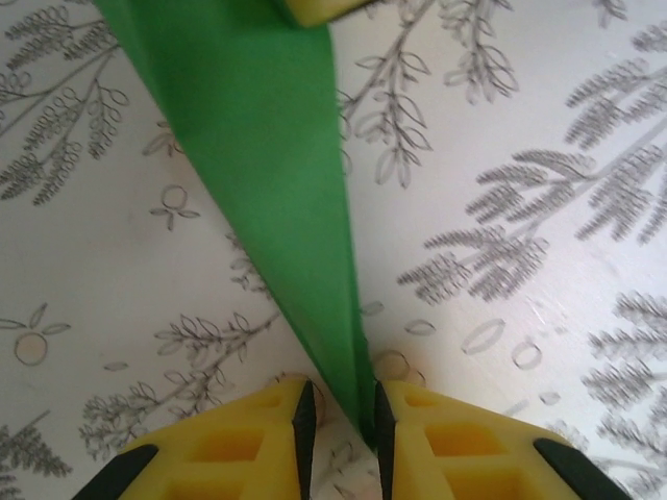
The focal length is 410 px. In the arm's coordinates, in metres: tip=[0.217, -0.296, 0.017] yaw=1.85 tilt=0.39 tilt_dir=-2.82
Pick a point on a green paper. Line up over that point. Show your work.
Green paper: pixel (242, 83)
Going straight down, the gripper lands at: (344, 395)
Error right in the picture ≈ -0.021 m
Error up in the picture ≈ 0.072 m
Picture right, in the arm's axes = (cos(yaw), sin(yaw)) = (cos(1.85), sin(1.85)) = (-0.276, 0.961)
Picture up, in the arm's axes = (-sin(yaw), cos(yaw)) = (-0.961, -0.276)
Move = error right × picture right + error up × picture up = -0.021 × (-0.276, 0.961) + 0.072 × (-0.961, -0.276) = (-0.063, -0.040) m
Target = tip + move = (0.217, -0.296) + (-0.063, -0.040) = (0.154, -0.336) m
Length of the move = √((-0.063)² + (-0.040)²) = 0.075 m
Lined up to begin with (within 0.02 m)? 0.075 ≥ 0.02, so no
